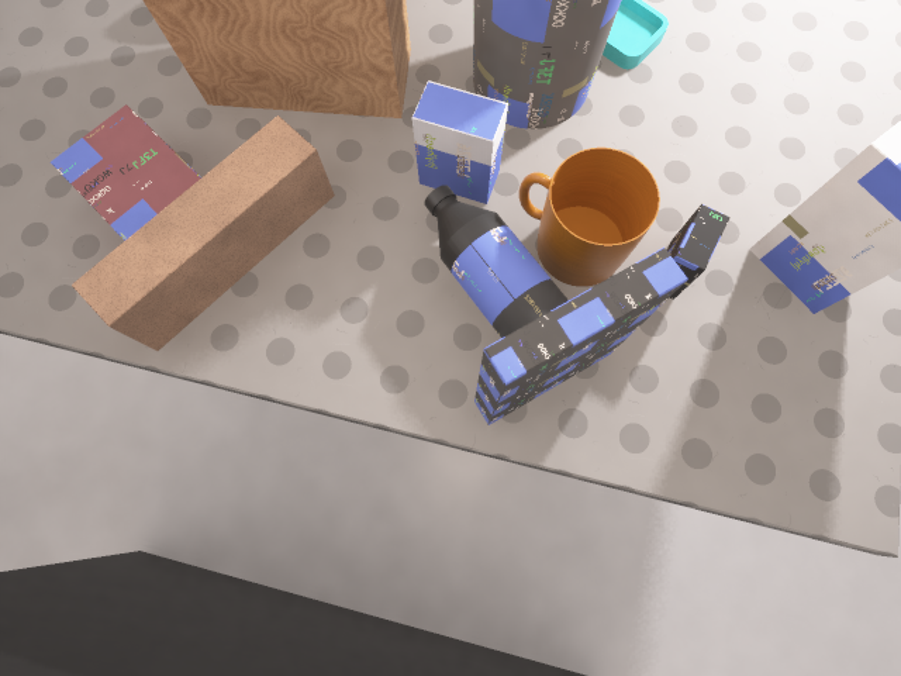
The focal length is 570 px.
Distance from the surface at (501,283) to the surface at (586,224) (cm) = 14
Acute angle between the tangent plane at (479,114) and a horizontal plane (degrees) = 0
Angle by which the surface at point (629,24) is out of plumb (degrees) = 90
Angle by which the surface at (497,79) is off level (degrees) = 89
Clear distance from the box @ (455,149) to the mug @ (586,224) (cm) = 3
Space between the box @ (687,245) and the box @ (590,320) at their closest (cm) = 7
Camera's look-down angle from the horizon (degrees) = 74
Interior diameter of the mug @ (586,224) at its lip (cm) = 9
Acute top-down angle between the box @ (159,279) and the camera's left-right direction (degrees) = 46
